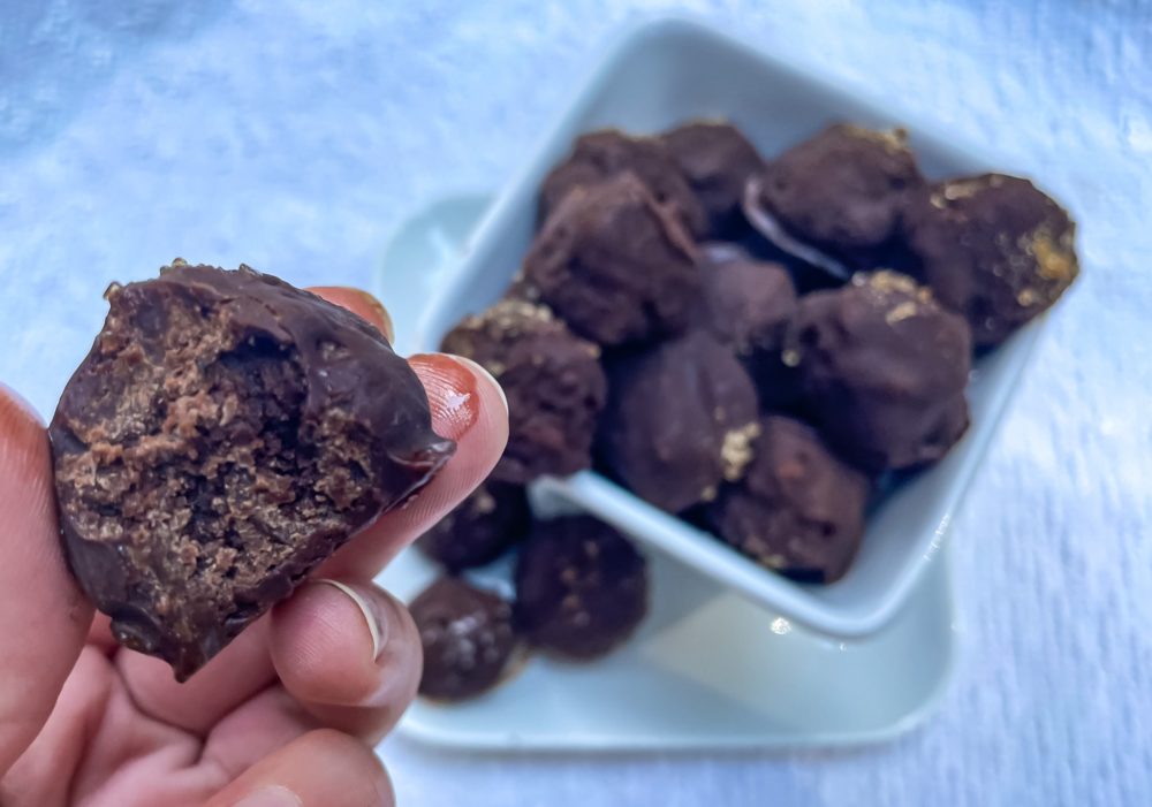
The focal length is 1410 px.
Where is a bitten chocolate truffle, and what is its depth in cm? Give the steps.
Pixel: (226, 451)
Opposite edges: (95, 600), (350, 313)
Size in the image = √((350 - 95)² + (600 - 313)²) = 384 px
Physical size ≈ 3.3 cm
Depth = focal length × physical size / size in the image = 1410 × 3.3 / 384 = 12.1 cm
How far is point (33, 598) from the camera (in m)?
0.123
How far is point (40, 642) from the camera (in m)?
0.123
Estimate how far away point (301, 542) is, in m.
0.121
